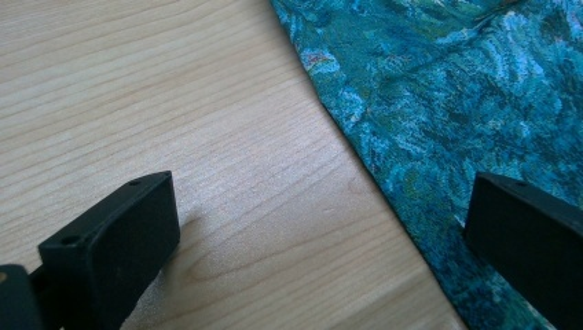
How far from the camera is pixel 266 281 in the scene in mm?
89

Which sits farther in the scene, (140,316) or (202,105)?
(202,105)

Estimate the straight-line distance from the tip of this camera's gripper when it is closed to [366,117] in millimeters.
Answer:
33

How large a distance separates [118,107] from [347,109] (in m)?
0.090

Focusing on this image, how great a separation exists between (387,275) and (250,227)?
0.045 metres

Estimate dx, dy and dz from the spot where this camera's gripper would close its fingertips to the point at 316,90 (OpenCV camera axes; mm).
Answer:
(1, -38, 9)

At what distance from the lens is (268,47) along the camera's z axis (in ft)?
0.443

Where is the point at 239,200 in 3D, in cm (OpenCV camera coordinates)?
(-1.8, 1.2, 10.1)

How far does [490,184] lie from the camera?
3.00 inches

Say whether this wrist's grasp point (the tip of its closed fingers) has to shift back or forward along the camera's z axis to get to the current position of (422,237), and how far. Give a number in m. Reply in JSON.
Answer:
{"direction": "back", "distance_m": 0.018}

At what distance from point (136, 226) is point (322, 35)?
111 millimetres

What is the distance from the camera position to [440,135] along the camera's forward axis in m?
0.113

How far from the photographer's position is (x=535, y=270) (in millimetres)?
65

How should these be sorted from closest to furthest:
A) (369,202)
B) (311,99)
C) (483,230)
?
(483,230) → (369,202) → (311,99)

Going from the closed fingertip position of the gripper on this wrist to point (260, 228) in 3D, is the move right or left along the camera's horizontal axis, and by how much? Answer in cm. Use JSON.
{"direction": "left", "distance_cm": 2.0}

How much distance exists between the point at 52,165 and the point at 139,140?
1.19 inches

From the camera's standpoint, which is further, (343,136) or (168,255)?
(343,136)

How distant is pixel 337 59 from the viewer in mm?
129

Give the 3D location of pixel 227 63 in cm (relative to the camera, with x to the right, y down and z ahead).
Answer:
(-2.8, -4.4, 13.0)

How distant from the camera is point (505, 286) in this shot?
0.294ft

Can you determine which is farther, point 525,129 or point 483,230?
point 525,129

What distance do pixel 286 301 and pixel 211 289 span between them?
0.074 feet

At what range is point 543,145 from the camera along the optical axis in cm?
11.4

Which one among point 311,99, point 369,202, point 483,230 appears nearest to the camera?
point 483,230

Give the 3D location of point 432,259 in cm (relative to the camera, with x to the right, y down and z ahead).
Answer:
(4.4, 2.9, 9.3)

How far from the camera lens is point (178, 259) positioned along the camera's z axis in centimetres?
9.2

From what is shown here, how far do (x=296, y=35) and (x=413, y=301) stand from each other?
0.372ft
